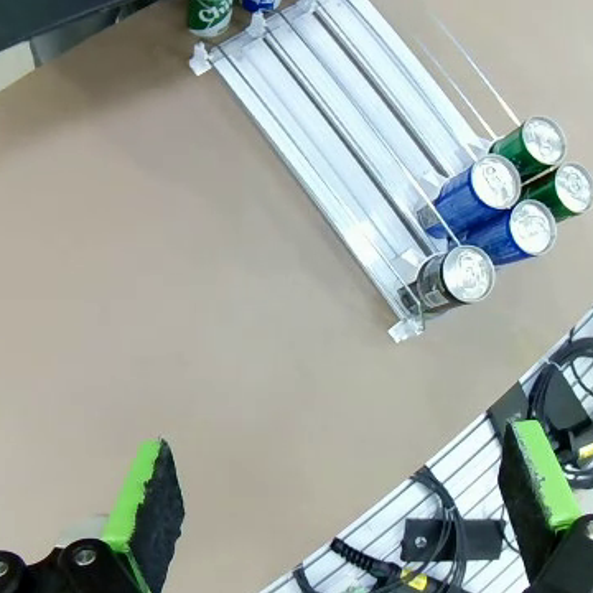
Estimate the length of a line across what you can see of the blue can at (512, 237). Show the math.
Actual size ≈ 4.1 cm
Endpoints: (501, 218), (523, 257)
Size in the image = √((523 - 501)² + (257 - 218)²) = 45 px
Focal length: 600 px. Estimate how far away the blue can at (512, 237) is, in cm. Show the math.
Depth = focal length · actual size / size in the image = 600 · 4.1 / 45 = 54.7 cm
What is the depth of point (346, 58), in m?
0.66
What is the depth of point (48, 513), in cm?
53.3
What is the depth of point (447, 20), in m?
0.70
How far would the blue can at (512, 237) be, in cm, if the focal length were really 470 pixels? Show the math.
Depth = focal length · actual size / size in the image = 470 · 4.1 / 45 = 42.8 cm
